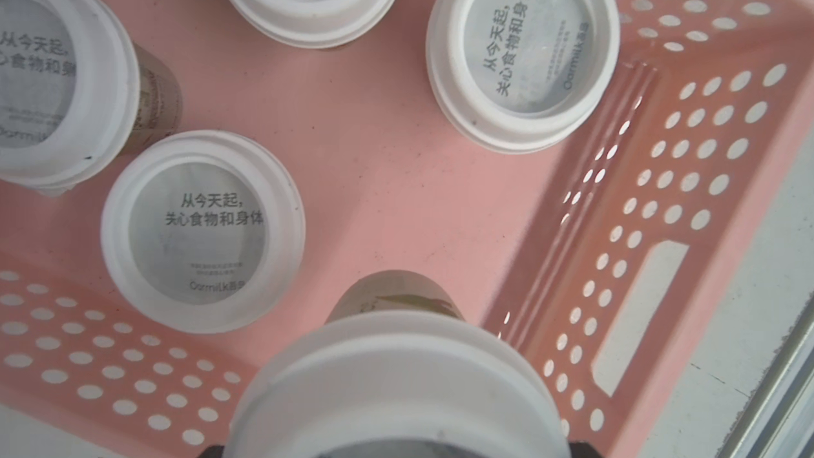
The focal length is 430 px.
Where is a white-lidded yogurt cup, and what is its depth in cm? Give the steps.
Position in the image: (204, 214)
Endpoints: (108, 197), (299, 264)
Apparent span = √((299 - 108)² + (264 - 197)²) = 202 px
Actual span ≈ 7.3 cm
Distance from the camera = focal length × actual span / apparent span = 430 × 7.3 / 202 = 15.5 cm
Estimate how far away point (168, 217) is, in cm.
16.4
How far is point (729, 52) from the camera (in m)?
0.199
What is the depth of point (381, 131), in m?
0.235
